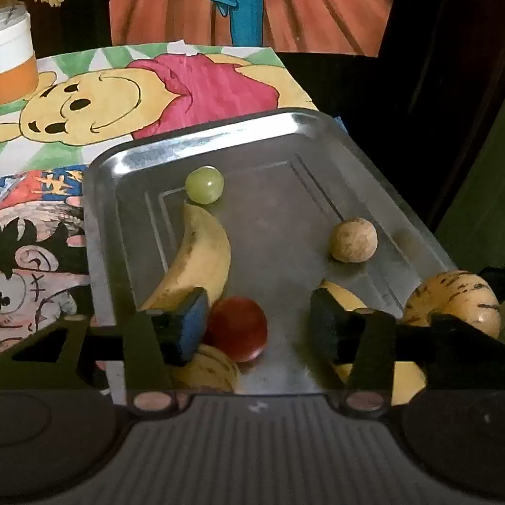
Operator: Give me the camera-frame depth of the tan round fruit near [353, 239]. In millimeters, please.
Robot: 203 millimeters
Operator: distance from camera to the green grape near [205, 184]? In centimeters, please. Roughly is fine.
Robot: 24 centimeters
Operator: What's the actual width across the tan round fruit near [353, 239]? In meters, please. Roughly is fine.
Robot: 0.03 meters
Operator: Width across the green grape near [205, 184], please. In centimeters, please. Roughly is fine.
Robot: 3 centimeters
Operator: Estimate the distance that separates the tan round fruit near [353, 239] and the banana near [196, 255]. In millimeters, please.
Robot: 89 millimeters
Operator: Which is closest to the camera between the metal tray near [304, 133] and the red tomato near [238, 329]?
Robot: the red tomato
